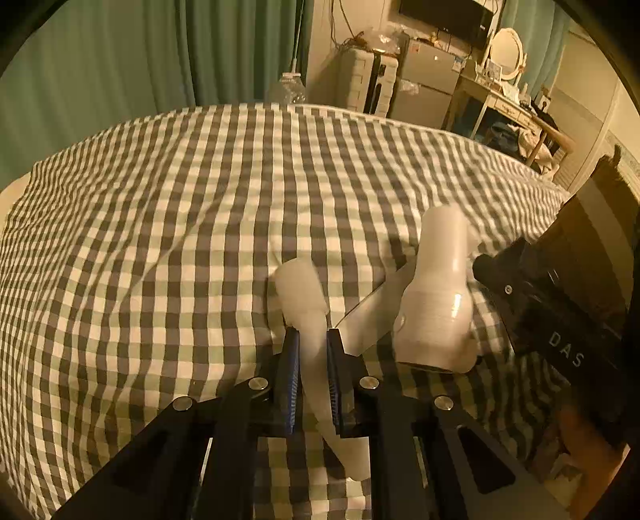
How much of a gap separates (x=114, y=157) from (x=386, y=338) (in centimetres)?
31.4

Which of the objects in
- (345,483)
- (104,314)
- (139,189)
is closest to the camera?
(345,483)

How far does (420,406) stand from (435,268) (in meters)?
0.076

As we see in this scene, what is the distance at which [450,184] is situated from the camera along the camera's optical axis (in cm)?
21.1

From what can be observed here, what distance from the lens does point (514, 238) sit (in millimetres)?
183

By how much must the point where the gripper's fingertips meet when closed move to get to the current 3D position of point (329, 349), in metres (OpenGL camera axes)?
(0.009, 0.003, 0.028)

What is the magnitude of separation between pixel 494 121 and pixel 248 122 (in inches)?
67.54

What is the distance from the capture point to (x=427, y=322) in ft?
0.350

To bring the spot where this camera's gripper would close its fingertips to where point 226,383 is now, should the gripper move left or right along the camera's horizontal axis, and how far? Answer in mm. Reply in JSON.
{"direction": "left", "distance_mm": 43}

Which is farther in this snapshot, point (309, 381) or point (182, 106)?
point (182, 106)

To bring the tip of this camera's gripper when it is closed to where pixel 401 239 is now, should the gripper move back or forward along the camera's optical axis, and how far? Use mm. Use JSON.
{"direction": "forward", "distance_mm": 37}

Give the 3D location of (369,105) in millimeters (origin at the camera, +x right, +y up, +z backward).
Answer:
(344, 981, -1162)

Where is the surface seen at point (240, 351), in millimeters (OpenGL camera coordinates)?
(-38, -41, -124)

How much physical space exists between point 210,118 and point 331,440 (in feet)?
0.962

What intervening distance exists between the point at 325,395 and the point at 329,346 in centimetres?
2.5

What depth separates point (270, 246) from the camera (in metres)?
0.152

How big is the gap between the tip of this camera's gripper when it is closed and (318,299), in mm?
22

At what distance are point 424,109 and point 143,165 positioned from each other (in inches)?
63.02

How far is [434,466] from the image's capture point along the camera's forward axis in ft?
0.155

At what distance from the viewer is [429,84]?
1009mm

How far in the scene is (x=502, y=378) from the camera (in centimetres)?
11.7

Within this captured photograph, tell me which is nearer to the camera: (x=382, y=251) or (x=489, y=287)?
(x=489, y=287)

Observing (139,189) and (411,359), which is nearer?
(411,359)

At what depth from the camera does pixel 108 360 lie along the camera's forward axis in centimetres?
10.6

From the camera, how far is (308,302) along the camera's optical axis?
0.126 meters

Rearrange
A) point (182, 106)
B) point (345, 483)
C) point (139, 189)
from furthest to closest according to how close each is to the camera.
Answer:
point (182, 106), point (139, 189), point (345, 483)

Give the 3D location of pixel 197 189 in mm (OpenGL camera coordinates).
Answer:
(-88, 67, -171)
